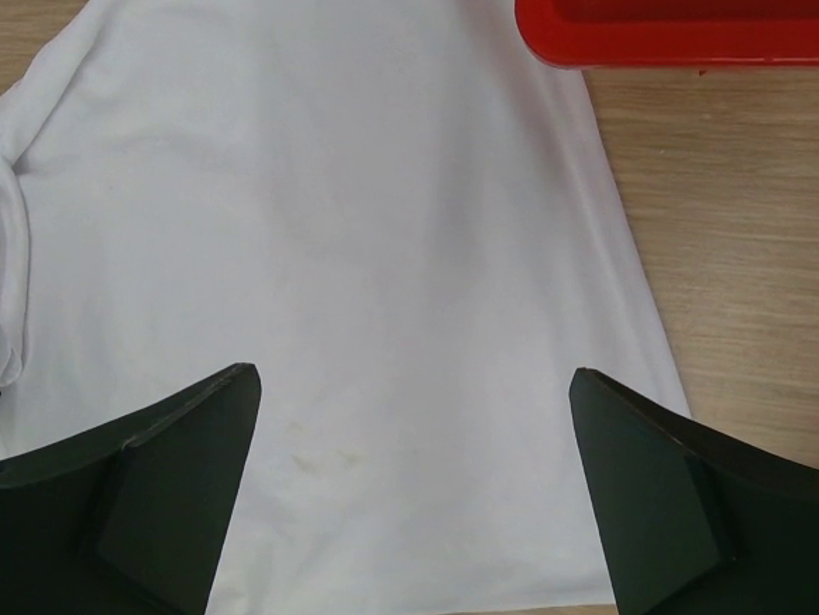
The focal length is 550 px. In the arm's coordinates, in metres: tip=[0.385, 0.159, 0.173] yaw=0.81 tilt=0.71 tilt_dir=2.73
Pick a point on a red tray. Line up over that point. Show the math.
Red tray: at (580, 30)
Where the gripper would land: (499, 287)
Gap right in the picture ~ 0.037 m
Gap up in the picture ~ 0.104 m
Picture right, in the arm's axes = (cos(yaw), sin(yaw)) = (cos(0.81), sin(0.81)) = (0.689, 0.724)
Picture up, in the arm's axes = (-sin(yaw), cos(yaw)) = (-0.724, 0.689)
Move = gap right * picture right + gap up * picture up = 0.037 * (0.689, 0.724) + 0.104 * (-0.724, 0.689) = (-0.050, 0.098) m
New position = tip + move = (0.385, 0.159) + (-0.050, 0.098) = (0.335, 0.257) m
Length of the move = sqrt((-0.050)**2 + 0.098**2) = 0.110 m
Lined up before moving (within 0.02 m)? 0.110 >= 0.02, so no
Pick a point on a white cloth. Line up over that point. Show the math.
White cloth: at (326, 179)
Where the gripper would land: (499, 287)
Gap right in the picture ~ -0.098 m
Gap up in the picture ~ 0.057 m
Picture right, in the arm's axes = (cos(yaw), sin(yaw)) = (cos(0.81), sin(0.81)) = (0.689, 0.724)
Picture up, in the arm's axes = (-sin(yaw), cos(yaw)) = (-0.724, 0.689)
Move = gap right * picture right + gap up * picture up = -0.098 * (0.689, 0.724) + 0.057 * (-0.724, 0.689) = (-0.109, -0.032) m
New position = tip + move = (0.385, 0.159) + (-0.109, -0.032) = (0.276, 0.127) m
Length of the move = sqrt((-0.109)**2 + (-0.032)**2) = 0.114 m
Lined up before moving (within 0.02 m)? 0.114 >= 0.02, so no
